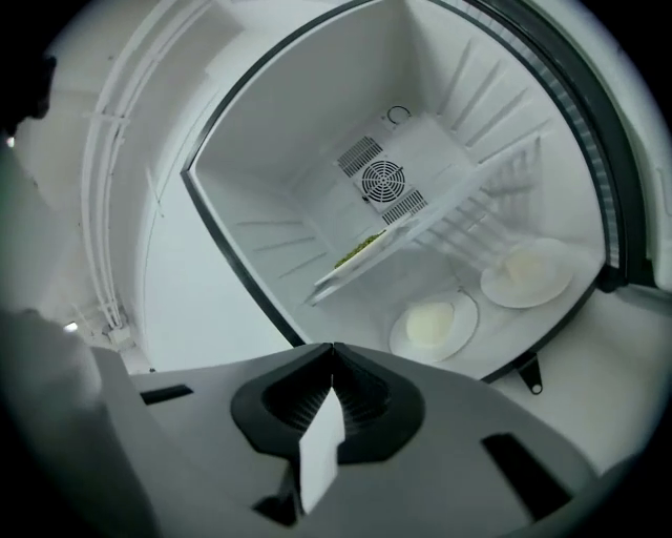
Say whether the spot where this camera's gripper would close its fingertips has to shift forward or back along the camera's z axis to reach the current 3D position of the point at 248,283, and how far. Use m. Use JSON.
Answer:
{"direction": "forward", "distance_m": 0.050}

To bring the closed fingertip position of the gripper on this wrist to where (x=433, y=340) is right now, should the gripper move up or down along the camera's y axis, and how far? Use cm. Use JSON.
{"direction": "down", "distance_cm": 5.6}

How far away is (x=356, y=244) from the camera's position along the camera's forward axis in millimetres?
325

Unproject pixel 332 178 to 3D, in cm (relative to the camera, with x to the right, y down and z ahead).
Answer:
(-0.9, -18.4, 30.3)

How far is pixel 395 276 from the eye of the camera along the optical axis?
1.066ft

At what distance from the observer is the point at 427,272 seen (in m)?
0.305

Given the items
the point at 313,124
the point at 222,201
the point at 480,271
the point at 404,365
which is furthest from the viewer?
the point at 480,271

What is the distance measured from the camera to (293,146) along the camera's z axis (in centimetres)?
22.7

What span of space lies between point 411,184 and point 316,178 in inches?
7.57

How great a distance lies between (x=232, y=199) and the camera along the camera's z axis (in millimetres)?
178

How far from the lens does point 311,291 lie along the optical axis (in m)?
0.206

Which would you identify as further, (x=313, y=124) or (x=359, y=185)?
(x=359, y=185)

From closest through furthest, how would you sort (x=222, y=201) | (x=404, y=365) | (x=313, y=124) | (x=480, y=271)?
(x=404, y=365) < (x=222, y=201) < (x=313, y=124) < (x=480, y=271)

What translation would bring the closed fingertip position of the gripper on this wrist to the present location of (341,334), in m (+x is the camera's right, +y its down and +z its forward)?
(0.014, 0.036, 0.092)

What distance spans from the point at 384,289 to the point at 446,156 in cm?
30.3

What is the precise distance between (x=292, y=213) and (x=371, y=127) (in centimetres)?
24.1

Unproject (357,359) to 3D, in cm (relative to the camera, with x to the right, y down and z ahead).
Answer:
(1.1, 5.1, 7.9)

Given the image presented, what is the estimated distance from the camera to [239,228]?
166mm

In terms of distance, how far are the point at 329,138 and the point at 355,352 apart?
1.144 ft

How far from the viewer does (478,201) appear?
241mm

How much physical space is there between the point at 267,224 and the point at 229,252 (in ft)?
0.261

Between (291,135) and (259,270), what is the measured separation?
213 millimetres

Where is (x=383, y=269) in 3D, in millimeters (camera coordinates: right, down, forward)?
(100, 5, 328)

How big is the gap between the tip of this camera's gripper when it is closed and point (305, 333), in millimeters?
58

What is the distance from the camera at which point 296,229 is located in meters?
0.281

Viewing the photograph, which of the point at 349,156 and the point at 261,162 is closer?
the point at 261,162

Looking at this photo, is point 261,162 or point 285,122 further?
point 261,162
